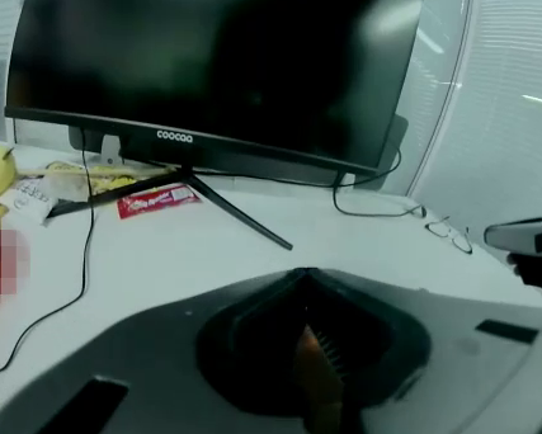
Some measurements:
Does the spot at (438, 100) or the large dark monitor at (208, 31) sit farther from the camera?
The spot at (438, 100)
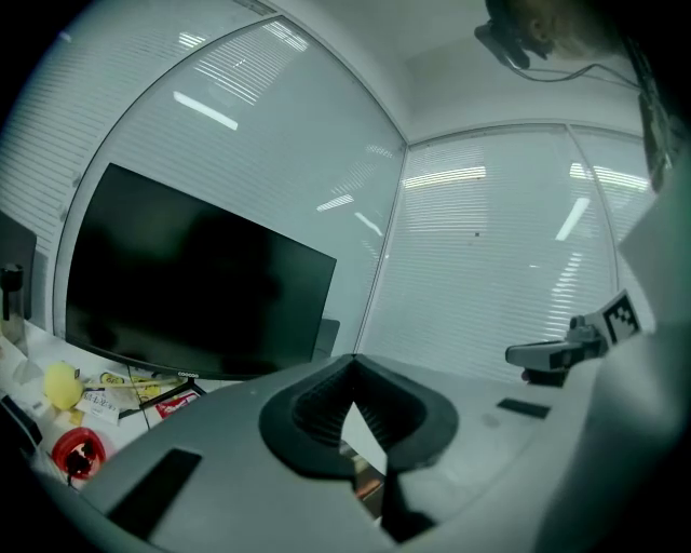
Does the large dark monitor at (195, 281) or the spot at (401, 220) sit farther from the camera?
The spot at (401, 220)
